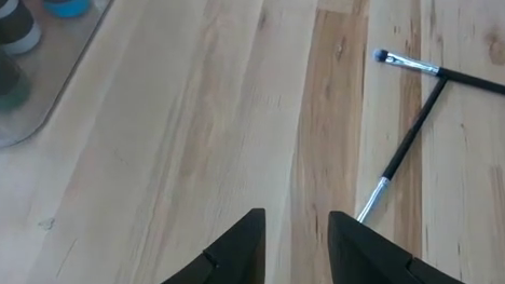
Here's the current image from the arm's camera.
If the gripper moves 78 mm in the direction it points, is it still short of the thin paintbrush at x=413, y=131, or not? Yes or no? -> Yes
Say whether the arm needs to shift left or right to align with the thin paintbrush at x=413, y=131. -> Right
